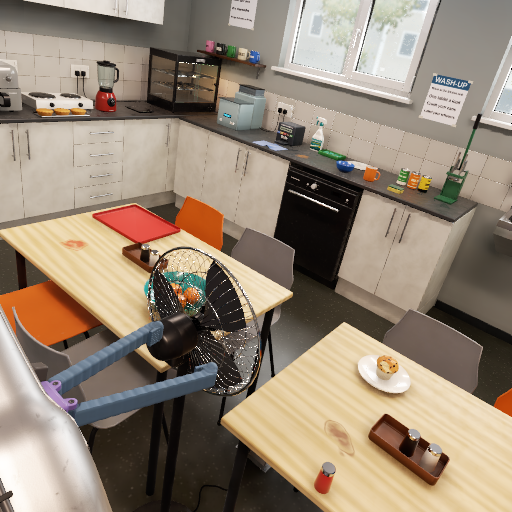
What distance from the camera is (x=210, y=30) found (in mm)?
4168

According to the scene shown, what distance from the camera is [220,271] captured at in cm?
101.7

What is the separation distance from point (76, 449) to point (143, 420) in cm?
183.2

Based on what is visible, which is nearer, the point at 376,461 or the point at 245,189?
the point at 376,461

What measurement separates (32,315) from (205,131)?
2.40 meters

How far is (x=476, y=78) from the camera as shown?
2881 millimetres

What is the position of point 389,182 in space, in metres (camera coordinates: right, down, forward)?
(0.974, -0.536, 3.128)

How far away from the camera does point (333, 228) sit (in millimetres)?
3171

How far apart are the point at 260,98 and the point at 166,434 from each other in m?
2.98

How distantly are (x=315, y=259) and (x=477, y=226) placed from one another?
119.3 cm

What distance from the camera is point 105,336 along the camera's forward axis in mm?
1784

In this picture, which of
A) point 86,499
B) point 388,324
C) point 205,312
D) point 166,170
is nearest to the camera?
point 86,499

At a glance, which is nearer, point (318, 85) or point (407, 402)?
point (407, 402)

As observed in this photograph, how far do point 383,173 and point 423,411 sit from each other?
2336 mm

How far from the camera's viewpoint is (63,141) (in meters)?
3.21

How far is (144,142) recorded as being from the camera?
3778 mm

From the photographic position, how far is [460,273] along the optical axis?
3.28m

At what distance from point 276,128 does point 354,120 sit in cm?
78.8

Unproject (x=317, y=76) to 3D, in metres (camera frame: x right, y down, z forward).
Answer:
(0.519, -1.516, 3.623)

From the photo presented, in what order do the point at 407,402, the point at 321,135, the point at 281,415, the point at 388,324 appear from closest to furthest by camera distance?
the point at 281,415, the point at 407,402, the point at 388,324, the point at 321,135

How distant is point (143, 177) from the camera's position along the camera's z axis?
3934 millimetres

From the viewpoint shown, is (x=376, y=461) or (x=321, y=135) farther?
(x=321, y=135)

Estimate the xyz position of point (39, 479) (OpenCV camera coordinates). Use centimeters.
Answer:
(-15.6, 16.1, 30.9)
